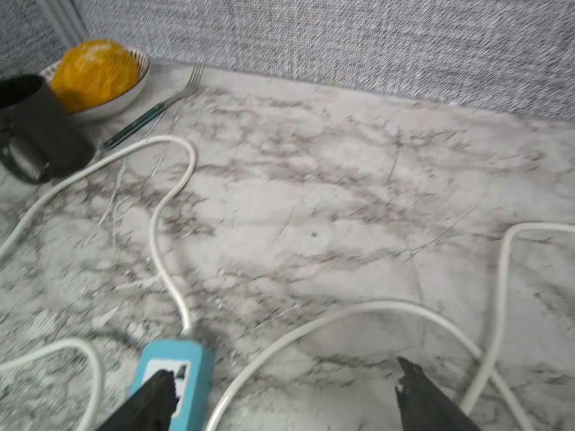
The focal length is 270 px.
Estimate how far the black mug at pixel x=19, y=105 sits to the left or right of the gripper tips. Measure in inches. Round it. Roughly 13 in left.
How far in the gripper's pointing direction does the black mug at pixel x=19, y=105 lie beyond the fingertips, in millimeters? Close to 281 mm.
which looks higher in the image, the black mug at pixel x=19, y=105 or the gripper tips In the image, the black mug at pixel x=19, y=105 appears higher than the gripper tips.
